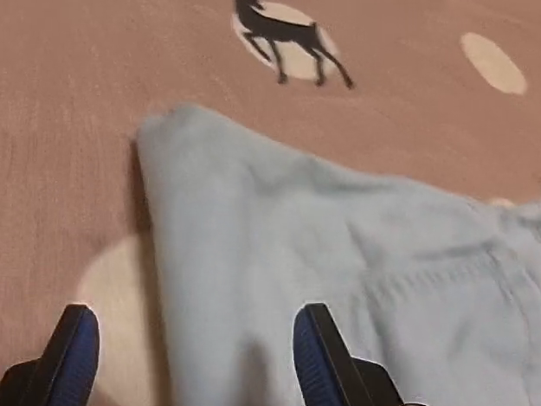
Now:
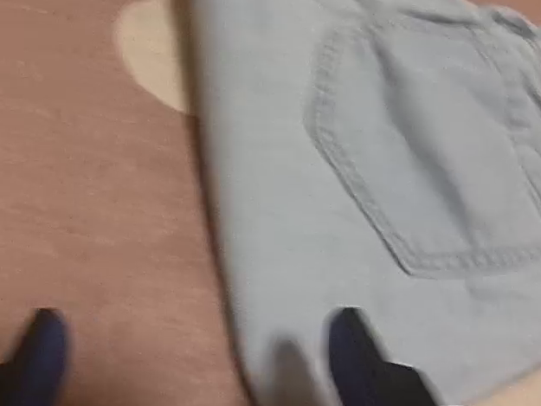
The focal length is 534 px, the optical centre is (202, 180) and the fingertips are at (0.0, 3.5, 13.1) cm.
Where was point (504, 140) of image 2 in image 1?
[521, 393]
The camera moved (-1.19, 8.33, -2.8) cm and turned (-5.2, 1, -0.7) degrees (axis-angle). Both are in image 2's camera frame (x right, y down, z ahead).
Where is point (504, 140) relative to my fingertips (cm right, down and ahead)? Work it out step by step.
Same point in image 1: (521, 393)
Lens distortion: too large to triangulate
Depth ≈ 19.3 cm
Right of the camera ≈ 12.3 cm
Down from the camera ≈ -1.6 cm
From the fingertips = (right, down, depth) − fingertips = (12.3, -1.6, 19.3) − (0.0, 3.5, 13.1) = (12.3, -5.1, 6.2) cm
Between the fingers? no
